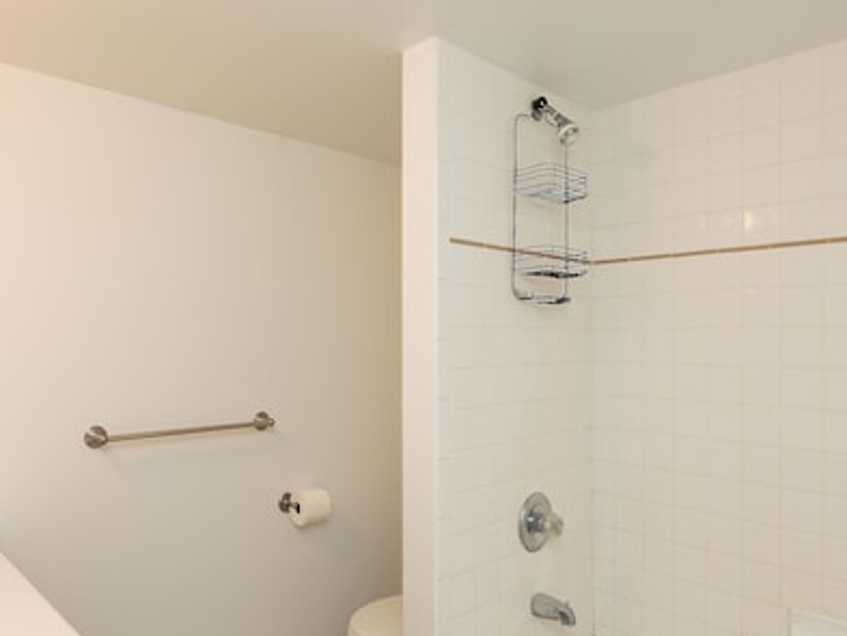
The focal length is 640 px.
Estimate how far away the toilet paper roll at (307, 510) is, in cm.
244.9
